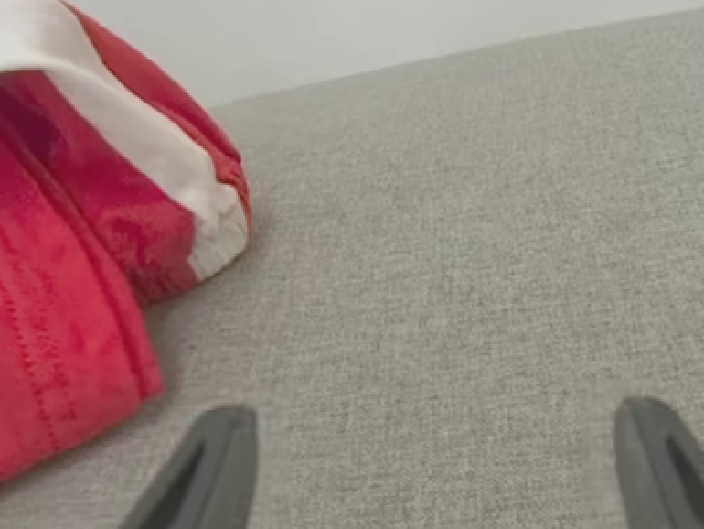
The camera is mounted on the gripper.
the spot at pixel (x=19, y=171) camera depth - 0.219 m
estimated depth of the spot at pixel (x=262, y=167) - 0.315 m
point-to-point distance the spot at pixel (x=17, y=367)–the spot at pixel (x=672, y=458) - 0.142 m
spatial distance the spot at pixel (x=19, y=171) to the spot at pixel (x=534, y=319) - 0.122 m
